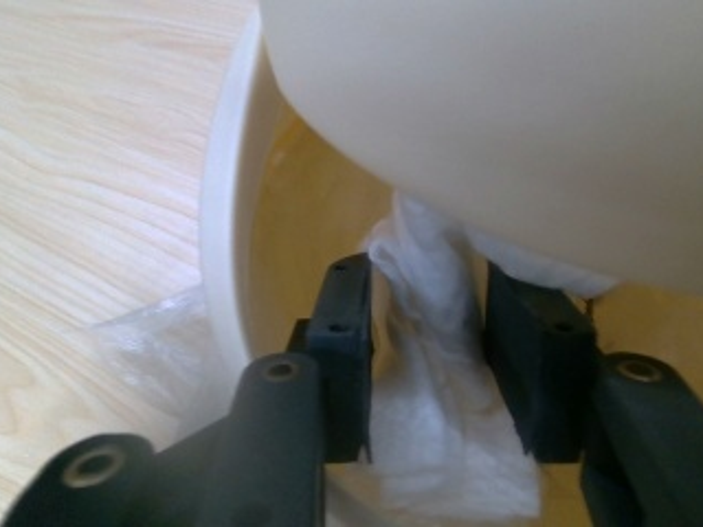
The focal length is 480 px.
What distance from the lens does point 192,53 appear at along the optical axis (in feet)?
1.141

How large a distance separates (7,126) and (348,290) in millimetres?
360

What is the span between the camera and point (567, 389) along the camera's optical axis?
0.073 metres

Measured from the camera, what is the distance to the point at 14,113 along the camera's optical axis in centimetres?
35.0

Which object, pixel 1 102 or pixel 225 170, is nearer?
pixel 225 170

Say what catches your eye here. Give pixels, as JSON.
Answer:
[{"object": "twisted plastic bag", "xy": [422, 330]}]

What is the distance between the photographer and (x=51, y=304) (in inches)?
10.73

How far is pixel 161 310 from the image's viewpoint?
0.258 metres

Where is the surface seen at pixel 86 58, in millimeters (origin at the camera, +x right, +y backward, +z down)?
(-194, -365, -151)

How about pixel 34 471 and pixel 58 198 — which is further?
pixel 58 198

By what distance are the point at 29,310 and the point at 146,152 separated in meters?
0.113

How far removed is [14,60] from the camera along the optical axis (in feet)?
1.237

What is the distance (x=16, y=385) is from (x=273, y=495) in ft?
0.866

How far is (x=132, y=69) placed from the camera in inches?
13.80

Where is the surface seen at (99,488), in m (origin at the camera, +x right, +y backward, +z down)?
(-0.028, -0.055, 0.025)

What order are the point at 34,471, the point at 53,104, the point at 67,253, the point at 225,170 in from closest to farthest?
the point at 225,170
the point at 34,471
the point at 67,253
the point at 53,104

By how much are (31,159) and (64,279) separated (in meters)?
0.103

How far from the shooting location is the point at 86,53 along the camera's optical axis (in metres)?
0.367
